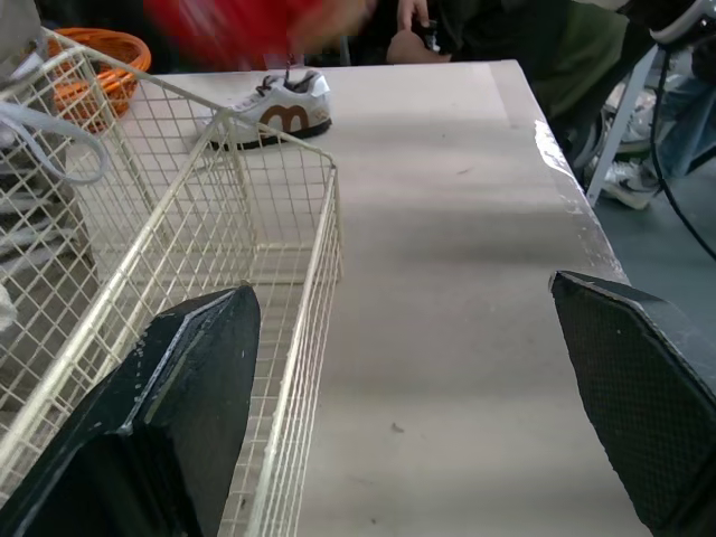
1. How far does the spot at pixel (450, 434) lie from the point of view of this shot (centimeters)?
The spot at pixel (450, 434) has a depth from the camera of 25 cm.
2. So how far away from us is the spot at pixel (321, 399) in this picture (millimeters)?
Along the camera's viewing axis, the spot at pixel (321, 399) is 275 mm out.
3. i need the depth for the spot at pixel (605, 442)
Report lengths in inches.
The spot at pixel (605, 442) lies at roughly 3 in from the camera.
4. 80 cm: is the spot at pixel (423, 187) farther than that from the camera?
no
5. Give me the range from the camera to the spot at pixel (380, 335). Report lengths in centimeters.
From the lens, the spot at pixel (380, 335) is about 31 cm away.
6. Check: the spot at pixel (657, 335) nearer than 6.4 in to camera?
yes
